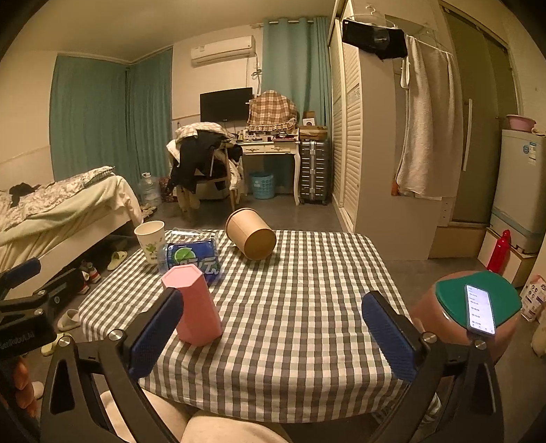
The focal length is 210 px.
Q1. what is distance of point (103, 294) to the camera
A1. 0.30m.

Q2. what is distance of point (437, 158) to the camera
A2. 0.92m.

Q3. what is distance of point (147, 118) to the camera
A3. 2.72m.

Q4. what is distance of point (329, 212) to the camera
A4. 2.11m.

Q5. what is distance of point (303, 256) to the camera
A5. 0.43m.

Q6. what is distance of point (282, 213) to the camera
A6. 2.13m.

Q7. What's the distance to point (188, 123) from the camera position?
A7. I'd say 2.63m.

